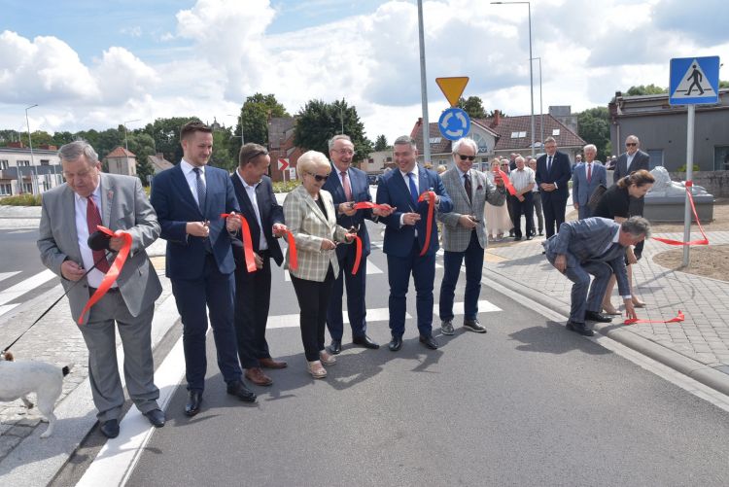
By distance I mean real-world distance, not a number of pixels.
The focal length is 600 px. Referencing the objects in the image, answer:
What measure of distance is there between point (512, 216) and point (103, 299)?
37.3 ft

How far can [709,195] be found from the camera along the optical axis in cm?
1470

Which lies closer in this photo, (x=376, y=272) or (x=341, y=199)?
(x=341, y=199)

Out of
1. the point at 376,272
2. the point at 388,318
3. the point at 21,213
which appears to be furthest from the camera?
the point at 21,213

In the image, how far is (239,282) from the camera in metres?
5.13

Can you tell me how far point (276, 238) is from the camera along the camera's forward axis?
17.3ft

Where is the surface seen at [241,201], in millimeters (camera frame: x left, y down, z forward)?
(1034, -352, 5066)

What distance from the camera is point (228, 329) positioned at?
4.80 meters

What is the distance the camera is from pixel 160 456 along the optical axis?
12.6ft

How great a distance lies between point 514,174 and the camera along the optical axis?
13688mm

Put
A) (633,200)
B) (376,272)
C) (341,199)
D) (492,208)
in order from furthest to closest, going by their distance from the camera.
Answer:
(492,208)
(376,272)
(633,200)
(341,199)

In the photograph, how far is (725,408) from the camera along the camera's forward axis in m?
4.30

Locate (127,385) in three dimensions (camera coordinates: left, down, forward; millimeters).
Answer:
(1724, 1034, 4387)

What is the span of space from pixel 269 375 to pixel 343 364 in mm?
703

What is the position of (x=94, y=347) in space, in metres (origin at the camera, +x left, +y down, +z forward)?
(1.87, 0.72, 4.18)

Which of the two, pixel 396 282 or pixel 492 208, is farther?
pixel 492 208

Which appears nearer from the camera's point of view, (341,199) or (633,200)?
(341,199)

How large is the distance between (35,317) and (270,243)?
442 cm

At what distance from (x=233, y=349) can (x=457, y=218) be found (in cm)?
268

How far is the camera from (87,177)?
12.9 ft

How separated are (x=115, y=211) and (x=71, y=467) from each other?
165cm

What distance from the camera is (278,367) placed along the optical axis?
18.3 ft

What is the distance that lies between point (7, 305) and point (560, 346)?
8335 millimetres
